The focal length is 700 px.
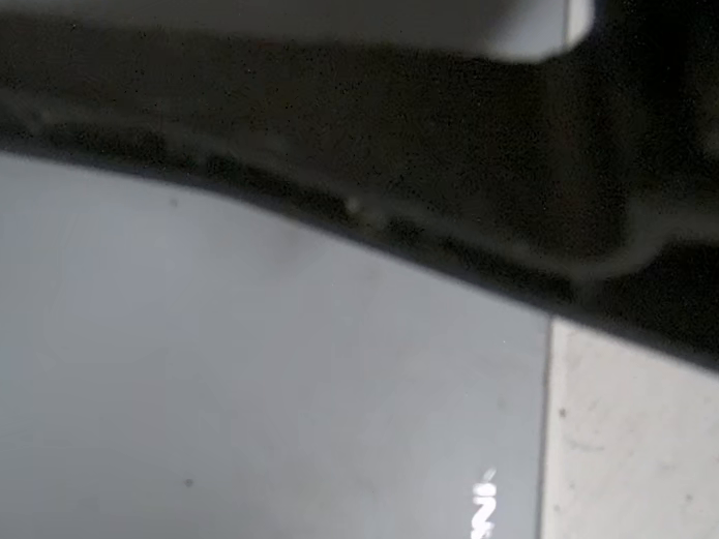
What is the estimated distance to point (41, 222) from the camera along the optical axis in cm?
6.8

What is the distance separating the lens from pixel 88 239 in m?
0.069

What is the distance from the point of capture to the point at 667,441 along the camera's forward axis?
0.119m

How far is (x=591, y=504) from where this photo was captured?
0.113m

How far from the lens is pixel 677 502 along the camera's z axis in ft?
0.392

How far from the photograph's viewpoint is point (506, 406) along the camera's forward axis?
84mm

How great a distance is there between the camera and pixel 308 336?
0.076m

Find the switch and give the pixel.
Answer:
(239, 473)
